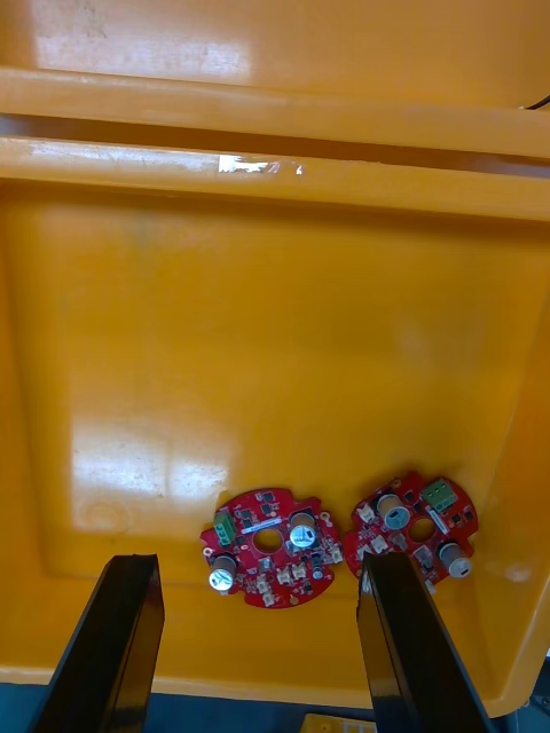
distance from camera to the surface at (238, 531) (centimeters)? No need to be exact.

30 centimeters.

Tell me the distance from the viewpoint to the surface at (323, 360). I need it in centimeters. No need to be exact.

Around 26 centimeters.

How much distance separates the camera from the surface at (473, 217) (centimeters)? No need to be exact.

It's about 18 centimeters away.

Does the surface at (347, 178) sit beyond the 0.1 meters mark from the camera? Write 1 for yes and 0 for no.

1

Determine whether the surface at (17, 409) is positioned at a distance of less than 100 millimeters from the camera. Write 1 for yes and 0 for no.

0

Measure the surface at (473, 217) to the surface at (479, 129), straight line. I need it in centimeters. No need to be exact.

My estimate is 3 centimeters.

